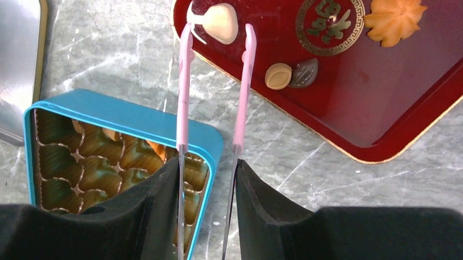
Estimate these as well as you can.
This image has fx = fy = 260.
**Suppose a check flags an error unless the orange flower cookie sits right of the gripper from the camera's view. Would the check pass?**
yes

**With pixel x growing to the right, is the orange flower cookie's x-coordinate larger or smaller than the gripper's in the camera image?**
larger

